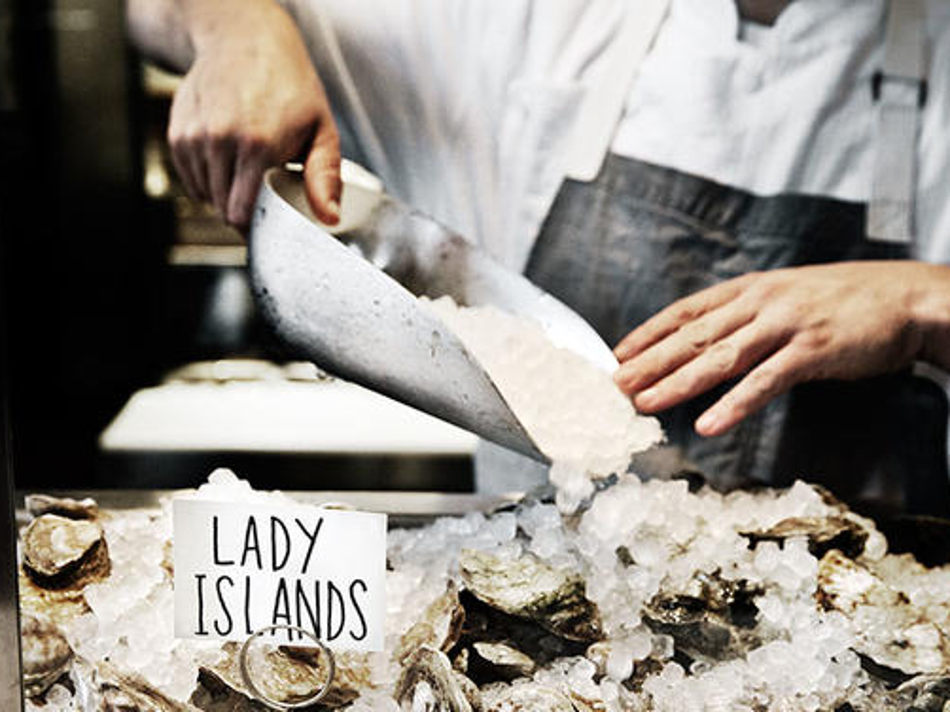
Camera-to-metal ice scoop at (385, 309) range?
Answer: 33 inches
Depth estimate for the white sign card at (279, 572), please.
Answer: 33 inches
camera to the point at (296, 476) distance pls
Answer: 36 inches
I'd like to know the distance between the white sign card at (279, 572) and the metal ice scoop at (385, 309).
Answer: 6 inches
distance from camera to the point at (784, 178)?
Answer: 36 inches
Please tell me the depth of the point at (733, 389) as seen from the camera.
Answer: 36 inches
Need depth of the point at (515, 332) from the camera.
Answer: 36 inches
